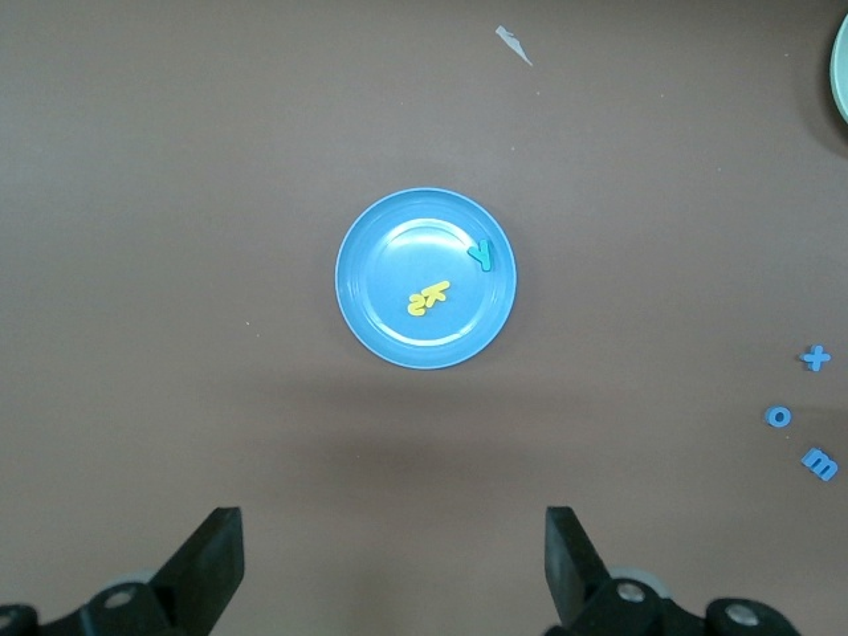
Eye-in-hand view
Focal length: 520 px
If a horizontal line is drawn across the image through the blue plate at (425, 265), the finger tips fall below it.
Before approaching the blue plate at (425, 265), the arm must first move 0.01 m to the right and 0.09 m up.
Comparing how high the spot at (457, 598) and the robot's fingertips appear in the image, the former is lower.
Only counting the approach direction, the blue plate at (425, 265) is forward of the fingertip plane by 0.42 m.
